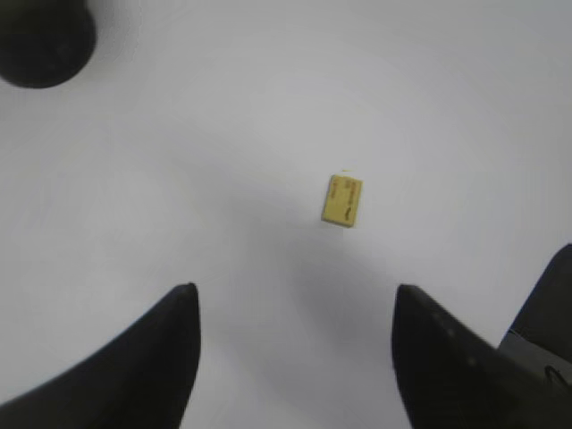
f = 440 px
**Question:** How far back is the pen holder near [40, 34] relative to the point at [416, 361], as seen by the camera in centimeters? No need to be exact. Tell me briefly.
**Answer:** That's about 17cm.

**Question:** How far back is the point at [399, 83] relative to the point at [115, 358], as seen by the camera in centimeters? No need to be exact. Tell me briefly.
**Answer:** That's about 24cm.

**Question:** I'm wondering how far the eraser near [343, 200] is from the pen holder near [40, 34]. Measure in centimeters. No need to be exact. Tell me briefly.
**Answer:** 21cm or so.

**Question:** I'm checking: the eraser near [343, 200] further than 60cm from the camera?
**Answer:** no

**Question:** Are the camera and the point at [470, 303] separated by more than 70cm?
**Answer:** no

